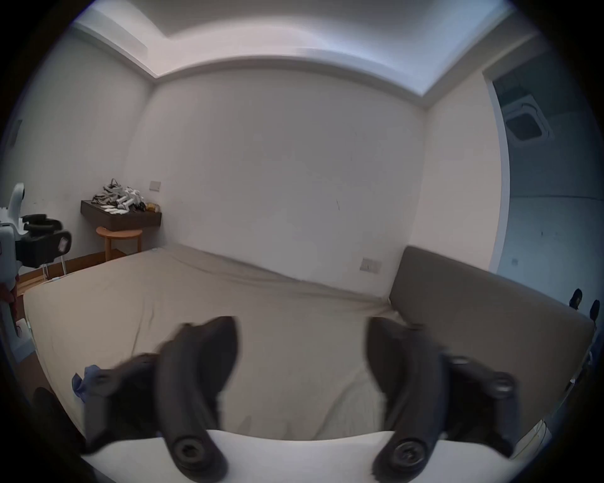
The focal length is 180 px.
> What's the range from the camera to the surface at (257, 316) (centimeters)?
79.9 centimeters
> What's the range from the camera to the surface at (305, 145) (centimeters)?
128.2 centimeters
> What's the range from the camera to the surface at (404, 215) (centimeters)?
133.2 centimeters
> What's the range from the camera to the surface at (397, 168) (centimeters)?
127.8 centimeters
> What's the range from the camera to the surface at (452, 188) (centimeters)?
88.6 centimeters
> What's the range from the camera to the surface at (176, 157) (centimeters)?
131.3 centimeters
